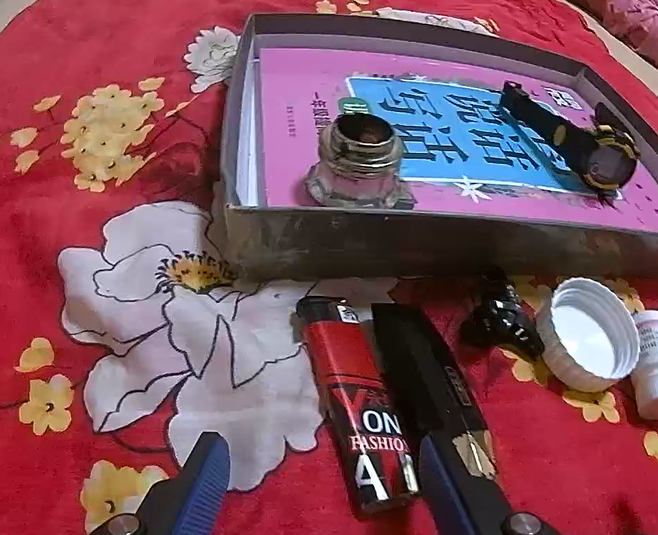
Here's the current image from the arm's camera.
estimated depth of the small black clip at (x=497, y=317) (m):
0.158
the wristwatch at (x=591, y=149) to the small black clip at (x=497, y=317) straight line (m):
0.135
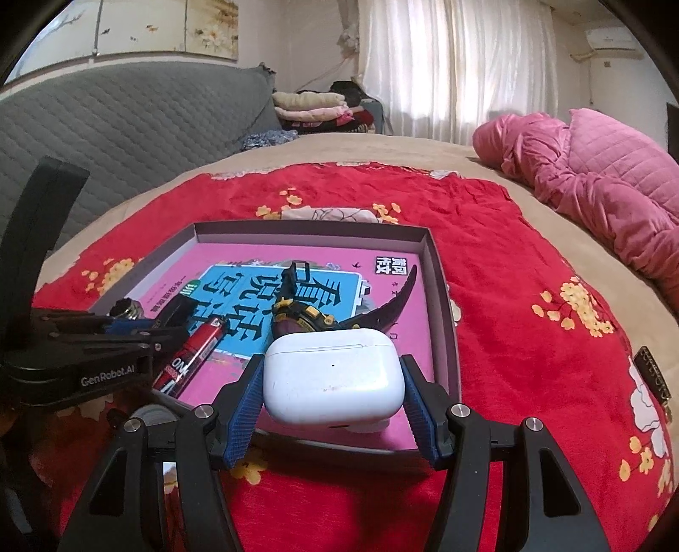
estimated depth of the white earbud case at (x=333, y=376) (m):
0.095
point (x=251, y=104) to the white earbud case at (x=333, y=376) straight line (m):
1.664
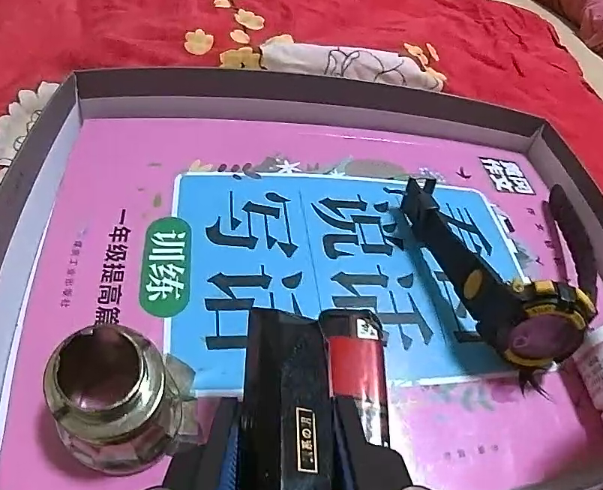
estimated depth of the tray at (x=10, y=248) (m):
0.157
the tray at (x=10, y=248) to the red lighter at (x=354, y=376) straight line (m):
0.141
